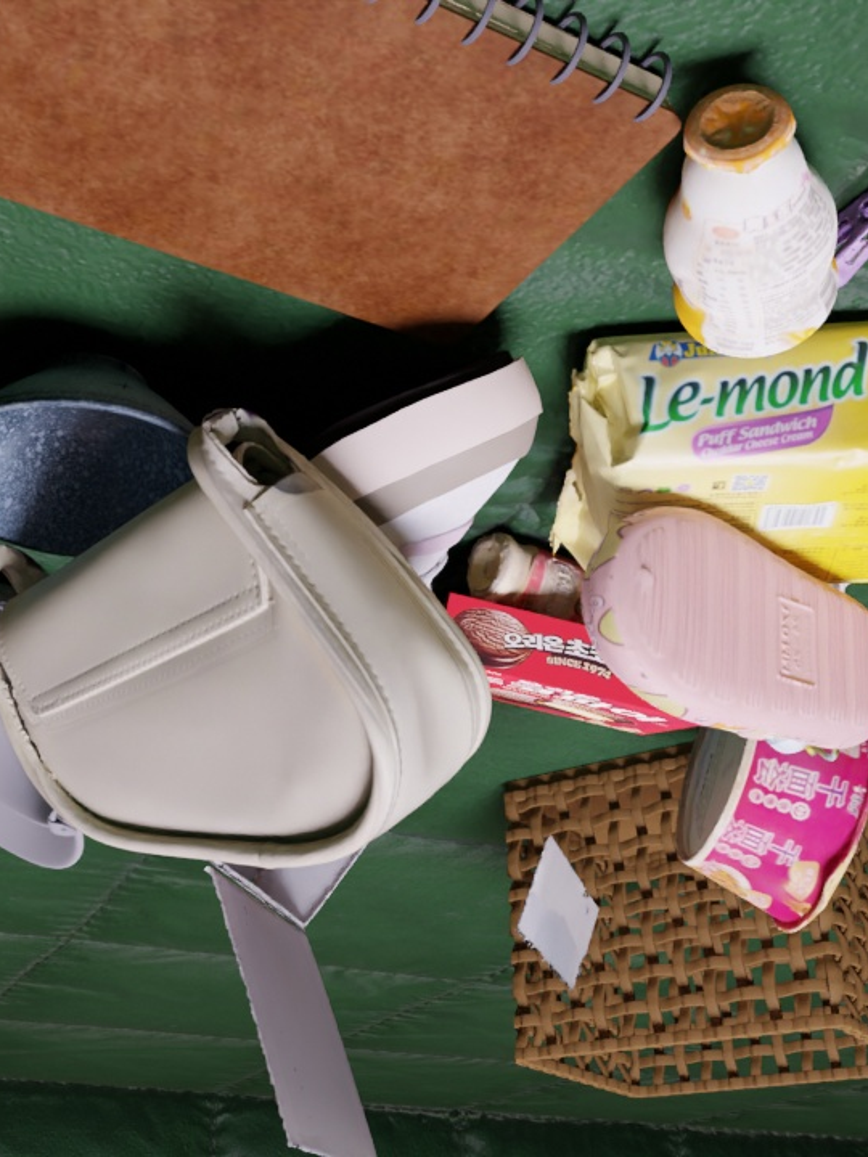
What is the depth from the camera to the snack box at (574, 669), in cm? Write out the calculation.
Opposite edges: (449, 596), (693, 725)
True span across the view ~ 15.9 cm
Span in pixels = sqrt((693 - 449)**2 + (725 - 596)**2) = 276 px
Focal length ~ 1470 px
Depth = focal length * true span / span in pixels = 1470 * 15.9 / 276 = 84.7 cm
